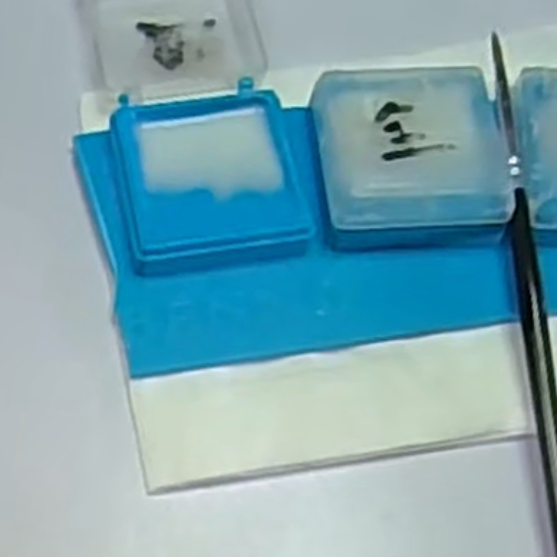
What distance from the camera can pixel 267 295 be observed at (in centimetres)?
24.0

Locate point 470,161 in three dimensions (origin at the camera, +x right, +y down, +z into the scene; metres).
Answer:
(0.043, -0.026, 0.247)

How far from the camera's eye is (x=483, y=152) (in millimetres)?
250

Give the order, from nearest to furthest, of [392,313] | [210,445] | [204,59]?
[210,445] → [392,313] → [204,59]

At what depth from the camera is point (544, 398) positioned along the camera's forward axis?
9.12 inches

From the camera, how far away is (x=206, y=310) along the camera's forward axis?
237 mm

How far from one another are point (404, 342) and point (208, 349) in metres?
0.044

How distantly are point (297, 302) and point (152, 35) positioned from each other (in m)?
0.085

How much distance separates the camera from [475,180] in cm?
24.6

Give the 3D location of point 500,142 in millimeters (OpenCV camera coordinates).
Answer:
(50, -30, 254)

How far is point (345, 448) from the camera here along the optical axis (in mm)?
226

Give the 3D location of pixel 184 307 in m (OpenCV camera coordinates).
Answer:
(-0.021, 0.007, 0.236)

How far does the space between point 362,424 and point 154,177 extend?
2.89 inches

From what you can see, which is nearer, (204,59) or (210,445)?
(210,445)

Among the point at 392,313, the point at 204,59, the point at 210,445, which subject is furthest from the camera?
the point at 204,59

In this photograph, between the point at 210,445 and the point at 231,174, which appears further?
the point at 231,174

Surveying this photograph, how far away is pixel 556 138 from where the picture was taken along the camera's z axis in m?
0.256

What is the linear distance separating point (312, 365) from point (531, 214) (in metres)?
0.061

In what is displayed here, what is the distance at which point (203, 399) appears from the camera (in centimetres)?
22.6

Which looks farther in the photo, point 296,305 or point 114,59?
point 114,59

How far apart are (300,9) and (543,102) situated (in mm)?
68

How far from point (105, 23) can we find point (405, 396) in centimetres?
12.4

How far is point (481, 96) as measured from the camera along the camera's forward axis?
0.260 meters
